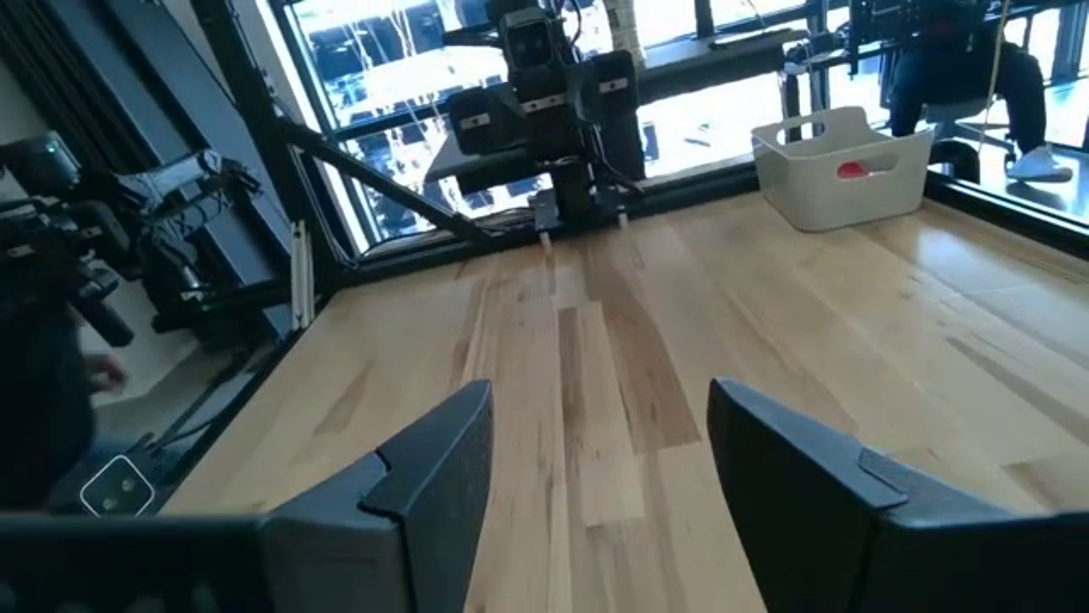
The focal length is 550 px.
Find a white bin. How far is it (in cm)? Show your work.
Location: (841, 177)
Opposite edges: (761, 183), (929, 148)
Span in the image = √((929 - 761)² + (183 - 148)²) = 172 px
True span ≈ 17.3 cm
Distance from the camera = focal length · true span / span in the image = 550 · 17.3 / 172 = 55.3 cm
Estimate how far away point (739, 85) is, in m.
1.017
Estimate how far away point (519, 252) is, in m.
0.723
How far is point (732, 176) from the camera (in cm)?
74.1
